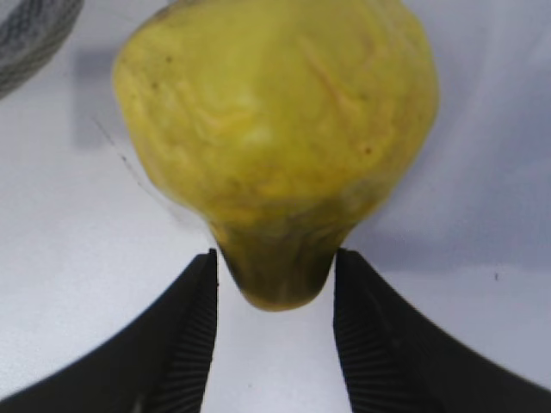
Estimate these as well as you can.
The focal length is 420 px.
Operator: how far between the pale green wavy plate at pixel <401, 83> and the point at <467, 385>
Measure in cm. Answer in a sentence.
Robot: No pale green wavy plate in view, so I can't say.
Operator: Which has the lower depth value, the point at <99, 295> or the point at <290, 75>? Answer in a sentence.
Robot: Comparing the point at <99, 295> with the point at <290, 75>, the nearer to the camera is the point at <290, 75>.
